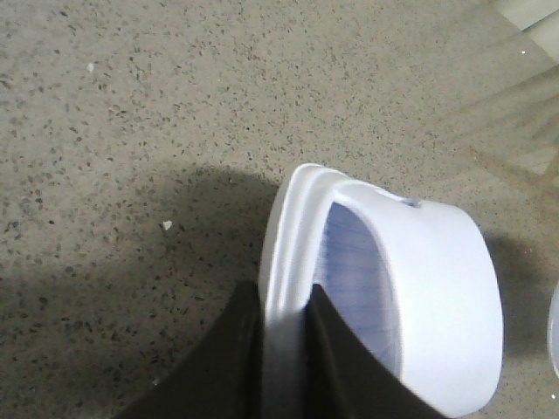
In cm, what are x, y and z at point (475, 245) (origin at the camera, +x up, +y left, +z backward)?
(-2.3, -8.2, -18.3)

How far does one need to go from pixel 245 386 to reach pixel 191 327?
0.113 meters

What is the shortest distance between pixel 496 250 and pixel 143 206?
34.2 cm

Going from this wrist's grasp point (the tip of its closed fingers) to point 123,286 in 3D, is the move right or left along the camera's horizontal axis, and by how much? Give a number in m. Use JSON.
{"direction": "left", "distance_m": 0.061}

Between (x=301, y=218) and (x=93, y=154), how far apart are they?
0.332 feet

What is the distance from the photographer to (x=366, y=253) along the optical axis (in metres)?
0.154

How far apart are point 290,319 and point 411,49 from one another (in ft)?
1.180

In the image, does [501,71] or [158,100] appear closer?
[158,100]

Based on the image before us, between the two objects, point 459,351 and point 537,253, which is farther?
point 537,253

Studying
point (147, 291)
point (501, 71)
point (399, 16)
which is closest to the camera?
point (147, 291)

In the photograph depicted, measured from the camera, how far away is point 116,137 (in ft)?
0.610

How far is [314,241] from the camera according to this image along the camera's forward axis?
12.0 centimetres

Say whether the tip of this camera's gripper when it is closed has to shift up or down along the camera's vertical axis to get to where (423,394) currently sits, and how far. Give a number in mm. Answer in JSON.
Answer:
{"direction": "down", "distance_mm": 35}

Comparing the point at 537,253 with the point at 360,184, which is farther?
the point at 537,253

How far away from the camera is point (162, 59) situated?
213 mm

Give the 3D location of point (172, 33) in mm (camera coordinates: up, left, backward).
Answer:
(81, 55, -222)

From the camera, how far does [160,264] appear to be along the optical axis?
18.3 centimetres

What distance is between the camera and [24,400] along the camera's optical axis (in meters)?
0.140

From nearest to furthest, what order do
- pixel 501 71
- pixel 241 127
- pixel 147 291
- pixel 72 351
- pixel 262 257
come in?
pixel 262 257
pixel 72 351
pixel 147 291
pixel 241 127
pixel 501 71

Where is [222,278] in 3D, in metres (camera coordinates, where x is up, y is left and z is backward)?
(-0.040, 0.027, -0.201)

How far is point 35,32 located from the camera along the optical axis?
175mm

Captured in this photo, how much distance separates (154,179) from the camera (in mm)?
192

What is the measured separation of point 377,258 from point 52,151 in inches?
5.06

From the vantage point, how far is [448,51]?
1.498 feet

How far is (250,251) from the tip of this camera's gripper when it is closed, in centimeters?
10.0

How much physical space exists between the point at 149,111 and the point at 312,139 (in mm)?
108

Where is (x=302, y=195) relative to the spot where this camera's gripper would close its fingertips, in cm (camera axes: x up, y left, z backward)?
(3.2, -0.7, -1.5)
